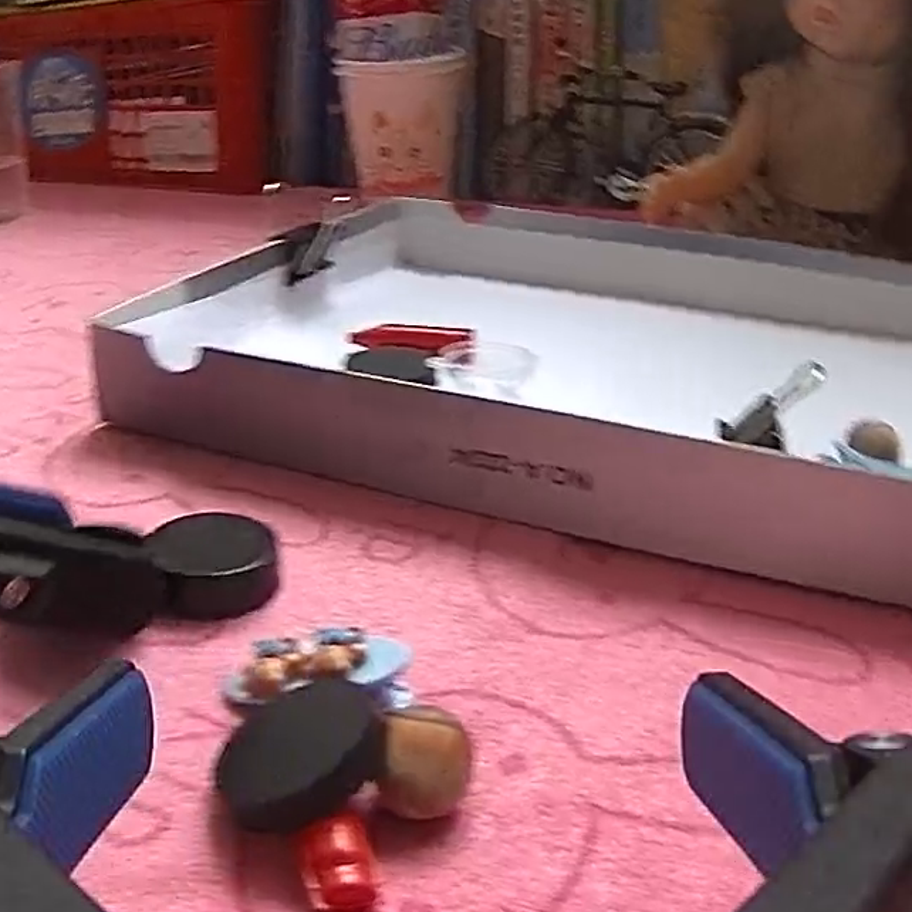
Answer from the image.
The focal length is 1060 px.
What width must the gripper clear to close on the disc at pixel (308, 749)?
Approximately 3.3 cm.
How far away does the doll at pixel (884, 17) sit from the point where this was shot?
Approximately 45.6 cm.
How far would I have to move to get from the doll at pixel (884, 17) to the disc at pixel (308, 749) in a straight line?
Approximately 44.9 cm.
